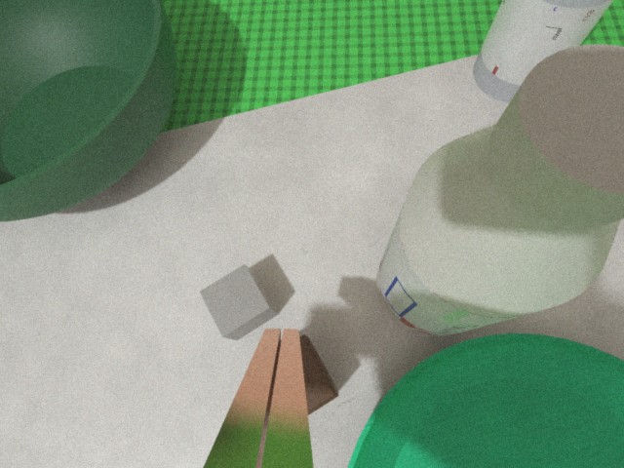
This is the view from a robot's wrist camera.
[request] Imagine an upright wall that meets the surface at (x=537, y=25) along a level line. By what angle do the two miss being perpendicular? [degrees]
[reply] 90 deg
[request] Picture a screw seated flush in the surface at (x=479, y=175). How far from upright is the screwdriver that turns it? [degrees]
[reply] 64 deg
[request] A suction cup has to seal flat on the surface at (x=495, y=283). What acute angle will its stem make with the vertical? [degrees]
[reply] 64 deg
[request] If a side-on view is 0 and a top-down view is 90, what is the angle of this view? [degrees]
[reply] 69 deg
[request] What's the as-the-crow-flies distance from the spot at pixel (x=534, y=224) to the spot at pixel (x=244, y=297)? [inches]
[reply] 5 in
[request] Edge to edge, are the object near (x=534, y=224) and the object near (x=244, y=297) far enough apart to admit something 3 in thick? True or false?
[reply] false
